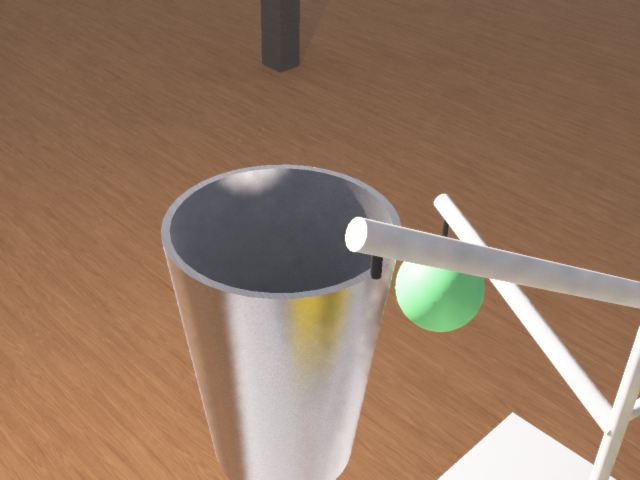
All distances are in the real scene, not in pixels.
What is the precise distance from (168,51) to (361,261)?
3332 millimetres

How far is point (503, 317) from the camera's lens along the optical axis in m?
2.065

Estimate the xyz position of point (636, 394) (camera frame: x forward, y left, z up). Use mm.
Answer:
(364, -143, -70)

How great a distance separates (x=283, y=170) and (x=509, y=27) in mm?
3742

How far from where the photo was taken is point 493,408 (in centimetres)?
180.5

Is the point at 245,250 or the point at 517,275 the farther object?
the point at 245,250

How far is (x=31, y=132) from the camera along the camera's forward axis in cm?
283.6

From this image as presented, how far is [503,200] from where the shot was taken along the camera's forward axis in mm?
2533

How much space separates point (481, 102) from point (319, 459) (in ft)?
9.662

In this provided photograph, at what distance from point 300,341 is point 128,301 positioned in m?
1.892

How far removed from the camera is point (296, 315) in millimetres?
253

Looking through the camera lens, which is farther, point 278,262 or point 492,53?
point 492,53

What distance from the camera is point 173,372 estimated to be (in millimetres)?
1876

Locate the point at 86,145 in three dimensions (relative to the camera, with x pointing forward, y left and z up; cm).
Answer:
(276.7, 80.3, 32.5)

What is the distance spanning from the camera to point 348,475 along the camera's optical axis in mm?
1644

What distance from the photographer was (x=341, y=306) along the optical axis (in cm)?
25.7

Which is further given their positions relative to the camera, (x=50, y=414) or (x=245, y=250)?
(x=50, y=414)
